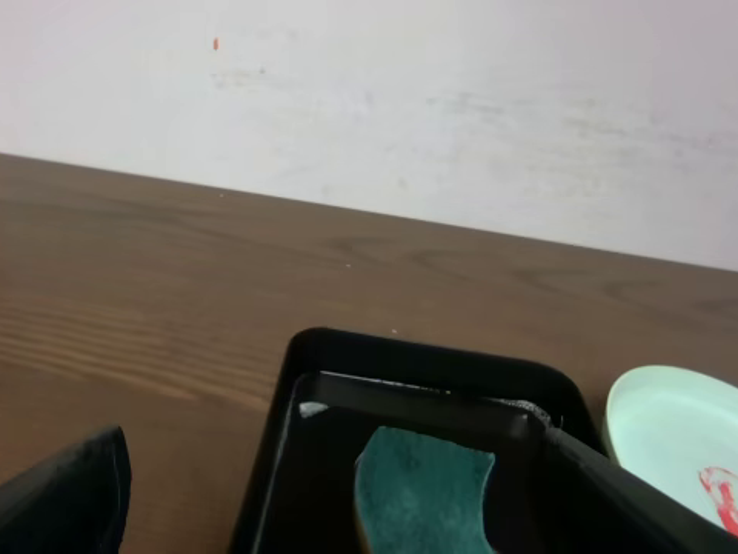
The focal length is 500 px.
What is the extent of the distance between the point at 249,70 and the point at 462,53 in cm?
23.0

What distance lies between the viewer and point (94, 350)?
339 mm

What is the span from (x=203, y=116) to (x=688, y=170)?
0.552 m

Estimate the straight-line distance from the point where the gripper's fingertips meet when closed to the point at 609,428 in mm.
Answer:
243

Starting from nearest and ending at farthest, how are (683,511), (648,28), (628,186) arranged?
1. (683,511)
2. (648,28)
3. (628,186)

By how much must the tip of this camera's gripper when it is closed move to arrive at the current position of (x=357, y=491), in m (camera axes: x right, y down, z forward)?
(0.002, 0.074, 0.157)

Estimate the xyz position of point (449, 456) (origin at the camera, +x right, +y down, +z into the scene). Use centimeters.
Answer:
(4.3, 9.7, 27.4)

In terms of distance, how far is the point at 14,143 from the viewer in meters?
0.606

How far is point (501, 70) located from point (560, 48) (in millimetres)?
59

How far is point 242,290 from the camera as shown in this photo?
43.5 centimetres

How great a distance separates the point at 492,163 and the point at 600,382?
0.280 metres

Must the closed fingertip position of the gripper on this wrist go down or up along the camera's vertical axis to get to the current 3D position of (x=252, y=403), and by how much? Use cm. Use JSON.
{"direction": "down", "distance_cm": 4.9}

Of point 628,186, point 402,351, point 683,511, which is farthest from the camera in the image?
point 628,186

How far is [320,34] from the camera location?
1.722ft

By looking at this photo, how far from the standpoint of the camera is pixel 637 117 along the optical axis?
550 mm

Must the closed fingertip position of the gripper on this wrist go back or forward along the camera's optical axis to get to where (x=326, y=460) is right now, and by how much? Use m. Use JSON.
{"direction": "forward", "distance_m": 0.195}

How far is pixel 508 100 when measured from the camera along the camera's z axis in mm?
548

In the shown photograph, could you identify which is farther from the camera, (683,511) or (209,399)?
(209,399)

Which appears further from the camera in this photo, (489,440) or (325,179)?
(325,179)

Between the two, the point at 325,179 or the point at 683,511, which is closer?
the point at 683,511

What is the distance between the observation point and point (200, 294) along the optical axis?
420mm

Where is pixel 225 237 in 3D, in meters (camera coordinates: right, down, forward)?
(-0.150, -0.041, 0.511)

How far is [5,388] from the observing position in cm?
29.6

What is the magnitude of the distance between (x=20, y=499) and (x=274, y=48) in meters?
0.551

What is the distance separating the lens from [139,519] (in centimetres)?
24.4

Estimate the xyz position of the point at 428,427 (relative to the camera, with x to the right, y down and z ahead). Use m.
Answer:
(0.037, 0.097, 0.326)

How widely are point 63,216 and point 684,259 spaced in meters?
0.715
